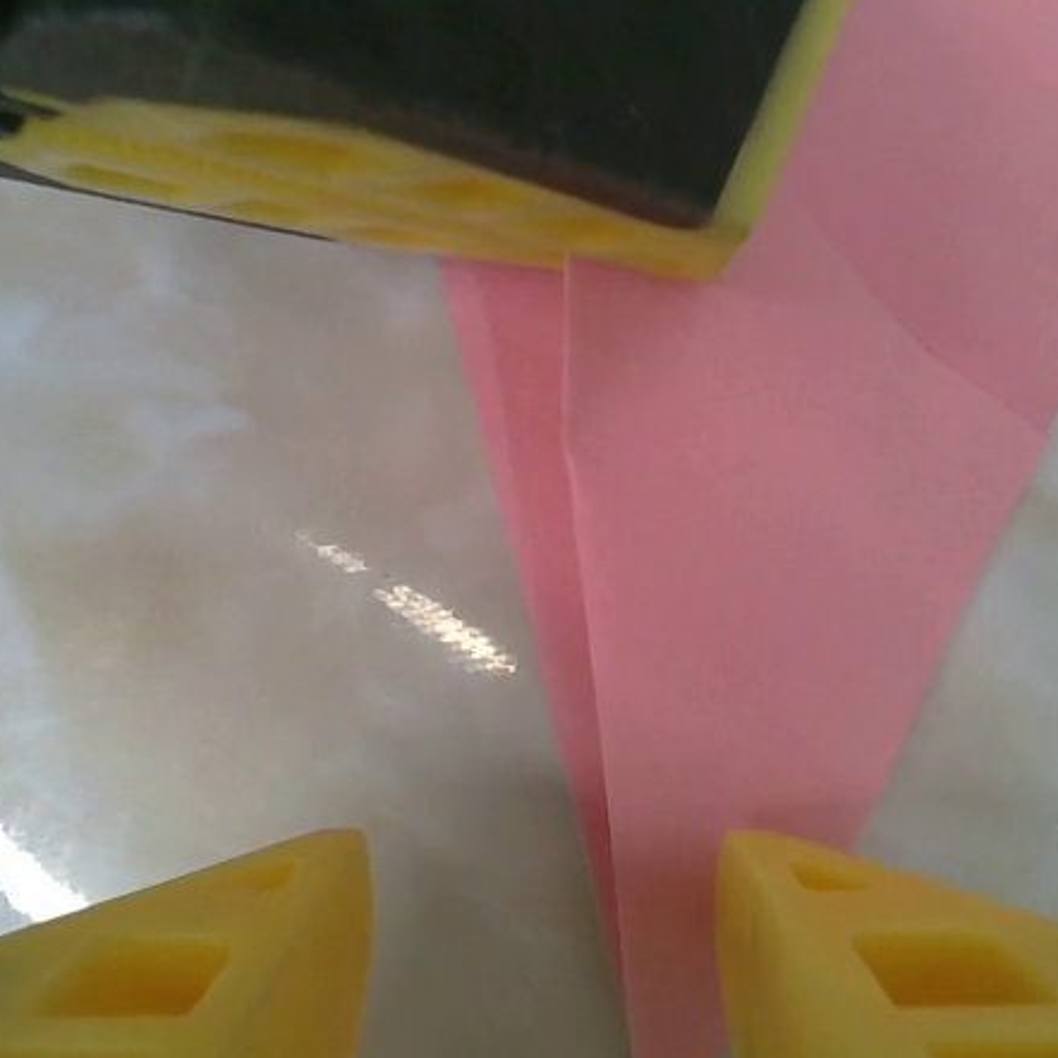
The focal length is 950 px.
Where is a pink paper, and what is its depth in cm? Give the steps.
Location: (764, 472)
Edges: (511, 270), (1002, 523)
Apparent size = sqrt((1002 - 511)^2 + (523 - 270)^2) = 552 px
Physical size: about 6.9 cm
Depth = focal length * physical size / apparent size = 950 * 6.9 / 552 = 11.9 cm
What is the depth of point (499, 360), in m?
0.119
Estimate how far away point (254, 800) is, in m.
0.109
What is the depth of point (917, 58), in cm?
12.6
